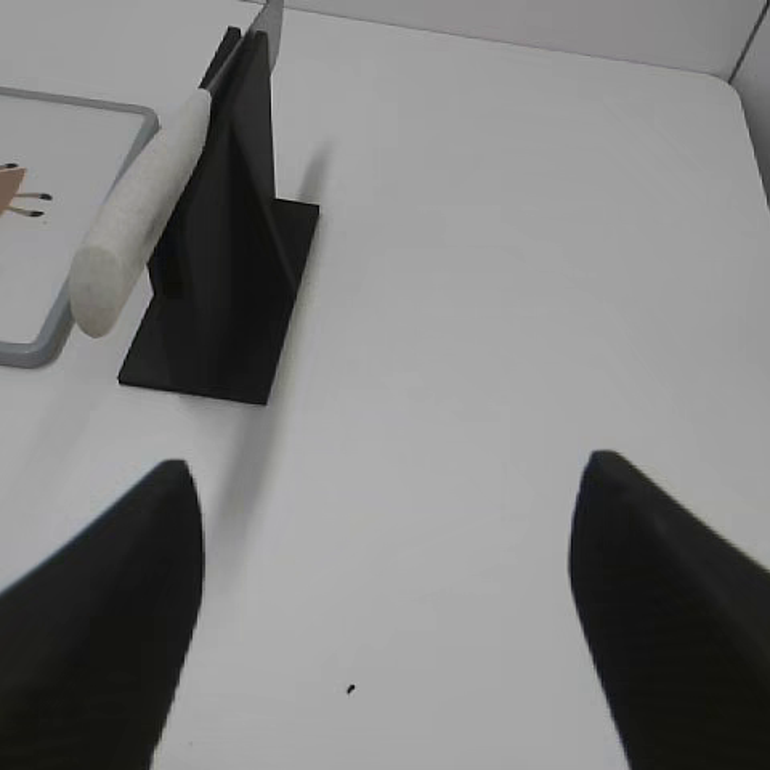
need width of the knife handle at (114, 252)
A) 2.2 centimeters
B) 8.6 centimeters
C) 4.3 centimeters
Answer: A
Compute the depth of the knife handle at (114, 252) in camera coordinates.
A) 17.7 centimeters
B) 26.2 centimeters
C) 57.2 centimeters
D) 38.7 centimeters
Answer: B
